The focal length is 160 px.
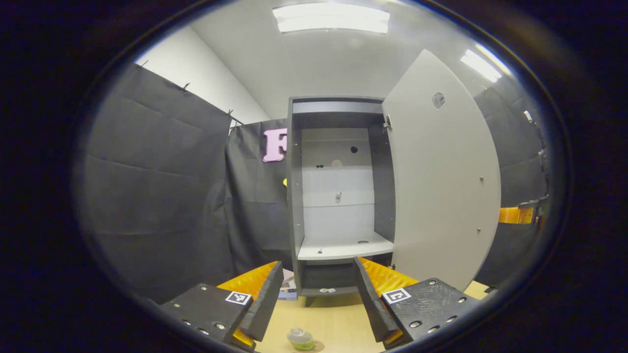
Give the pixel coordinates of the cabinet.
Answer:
(294, 196)

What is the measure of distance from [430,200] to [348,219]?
247mm

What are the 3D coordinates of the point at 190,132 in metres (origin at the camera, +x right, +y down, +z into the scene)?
(-0.482, -0.209, 0.447)

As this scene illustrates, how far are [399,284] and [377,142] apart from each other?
35.1 centimetres

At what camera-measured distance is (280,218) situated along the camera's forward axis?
593mm

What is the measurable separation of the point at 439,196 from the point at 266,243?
61.8 centimetres

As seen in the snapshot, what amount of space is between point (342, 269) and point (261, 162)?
55.4 cm

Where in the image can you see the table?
(338, 323)

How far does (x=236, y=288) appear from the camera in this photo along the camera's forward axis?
0.073m

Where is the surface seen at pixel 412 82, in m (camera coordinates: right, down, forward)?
(0.154, -0.171, 0.163)

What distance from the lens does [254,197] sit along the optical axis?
0.614 metres

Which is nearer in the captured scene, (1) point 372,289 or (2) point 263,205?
(1) point 372,289

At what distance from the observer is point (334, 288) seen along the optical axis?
0.932 ft

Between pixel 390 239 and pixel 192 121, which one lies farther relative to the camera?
pixel 192 121

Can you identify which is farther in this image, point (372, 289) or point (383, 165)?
point (383, 165)

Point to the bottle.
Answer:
[300,339]

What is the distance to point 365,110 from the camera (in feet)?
0.935

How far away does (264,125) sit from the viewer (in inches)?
26.92

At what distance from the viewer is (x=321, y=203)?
396mm

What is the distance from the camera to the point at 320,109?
28.7cm
